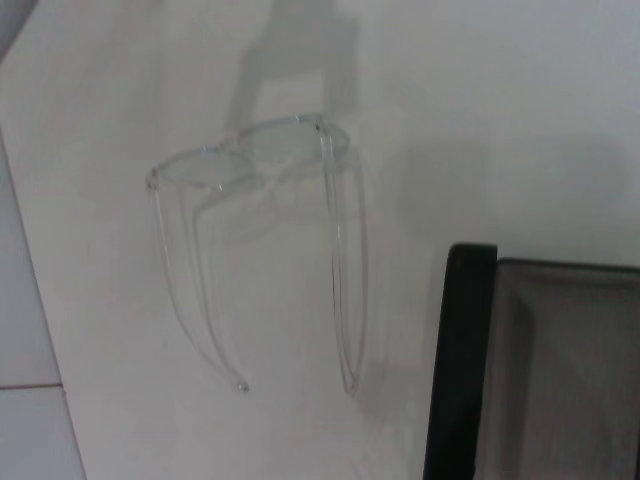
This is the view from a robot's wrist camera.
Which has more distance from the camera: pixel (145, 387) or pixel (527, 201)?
Pixel (145, 387).
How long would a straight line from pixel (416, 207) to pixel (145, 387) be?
24 centimetres.
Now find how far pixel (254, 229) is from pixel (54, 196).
26 centimetres.
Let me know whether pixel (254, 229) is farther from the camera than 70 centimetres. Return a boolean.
False
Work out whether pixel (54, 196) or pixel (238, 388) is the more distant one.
Pixel (54, 196).
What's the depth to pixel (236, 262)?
39 centimetres.
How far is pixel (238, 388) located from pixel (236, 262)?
8 centimetres.
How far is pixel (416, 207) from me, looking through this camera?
31 centimetres.
